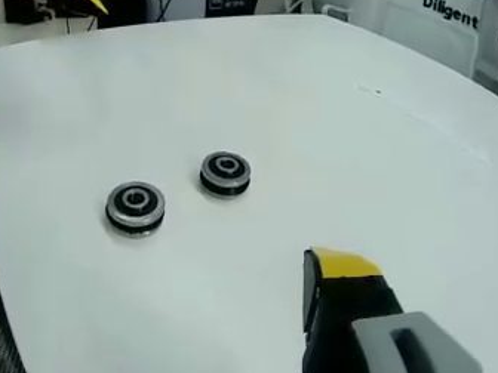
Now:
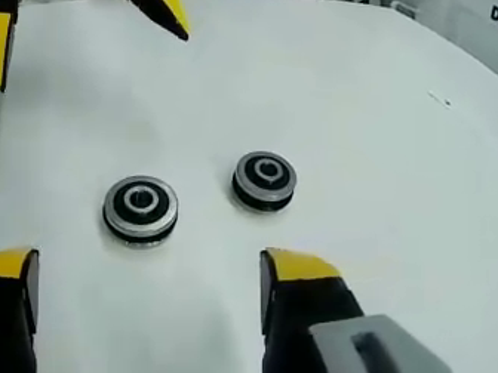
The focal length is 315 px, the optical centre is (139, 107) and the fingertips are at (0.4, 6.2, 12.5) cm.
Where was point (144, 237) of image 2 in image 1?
[142, 226]
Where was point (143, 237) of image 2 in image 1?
[141, 227]
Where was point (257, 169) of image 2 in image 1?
[218, 165]
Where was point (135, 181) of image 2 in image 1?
[129, 186]
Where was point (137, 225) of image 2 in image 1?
[135, 217]
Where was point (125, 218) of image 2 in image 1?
[125, 213]
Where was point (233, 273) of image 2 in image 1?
[216, 249]
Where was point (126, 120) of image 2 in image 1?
[94, 134]
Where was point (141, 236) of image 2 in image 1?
[139, 225]
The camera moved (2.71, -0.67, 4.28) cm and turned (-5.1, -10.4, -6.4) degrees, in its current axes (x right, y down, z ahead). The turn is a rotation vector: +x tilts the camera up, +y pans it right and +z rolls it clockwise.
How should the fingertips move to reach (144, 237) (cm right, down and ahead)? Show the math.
In image 1: (142, 226)
Lens distortion: small
With the camera's turn undone = (142, 226) rotated by (5.1, 10.4, 6.4) degrees = (187, 199)
Parallax in x = 187 − 144 = 43 px
Pixels from centre = 187 − 139 = 48 px
Depth = (focal length × move right − pixels from centre × move ahead) / parallax = (315 × 2.71 − 48 × 4.28) / 43 = (853.65 − 205.44) / 43 = 648.21 / 43 = 15.1 cm
Right of the camera ≈ 0.2 cm
Down from the camera ≈ 6.7 cm
From the fingertips = (right, down, depth) − fingertips = (0.2, 6.7, 15.1) − (0.4, 6.2, 12.5) = (-0.2, 0.5, 2.6) cm
Between the fingers? no
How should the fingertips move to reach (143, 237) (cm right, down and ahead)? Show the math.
In image 1: (141, 227)
Lens distortion: small
With the camera's turn undone = (141, 227) rotated by (5.1, 10.4, 6.4) degrees = (186, 200)
Parallax in x = 186 − 143 = 43 px
Pixels from centre = 186 − 139 = 47 px
Depth = (focal length × move right − pixels from centre × move ahead) / parallax = (315 × 2.71 − 47 × 4.28) / 43 = (853.65 − 201.16) / 43 = 652.49 / 43 = 15.2 cm
Right of the camera ≈ 0.2 cm
Down from the camera ≈ 6.7 cm
From the fingertips = (right, down, depth) − fingertips = (0.2, 6.7, 15.2) − (0.4, 6.2, 12.5) = (-0.2, 0.5, 2.7) cm
Between the fingers? no
